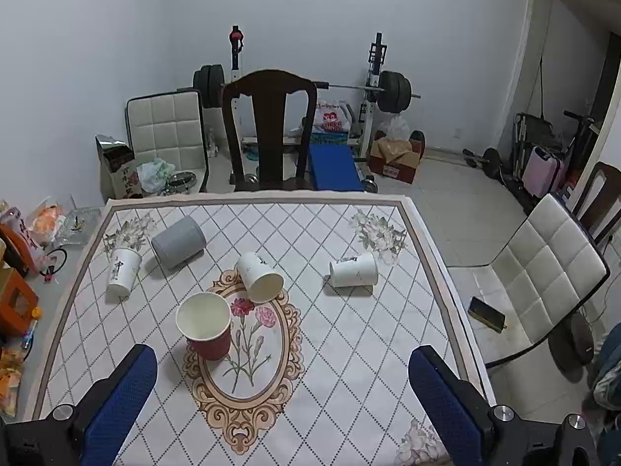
In the actual world, the white printed cup located at (123,271) is how far from the white chair located at (541,270)? Reply in plain English. Answer: The distance from the white printed cup located at (123,271) to the white chair located at (541,270) is 50.8 inches.
The white paper cup located at (260,277): how long? Reply in plain English. Answer: The maximum extent of the white paper cup located at (260,277) is roughly 4.1 inches.
The white chair located at (541,270) is how far from the camera? Reply in plain English. Answer: The range from the camera to the white chair located at (541,270) is 31.4 inches.
Range to the patterned cloth located at (333,369)? Reply in plain English. Answer: Measured from the camera, the patterned cloth located at (333,369) is 20.1 inches away.
Which is farther from the spot the photo was taken from, the dark wooden chair located at (269,122) or the white paper cup located at (260,277)? Reply in plain English. Answer: Of the dark wooden chair located at (269,122) and the white paper cup located at (260,277), the more distant from the viewpoint is the dark wooden chair.
Can you tell whether the white paper cup located at (260,277) is broader than 4 inches? Reply YES or NO. Answer: NO.
In terms of depth, which comes first from the camera: the white printed cup located at (123,271) or the red paper cup located at (205,325)? Reply in plain English. Answer: Of the white printed cup located at (123,271) and the red paper cup located at (205,325), nearest the camera position is the red paper cup.
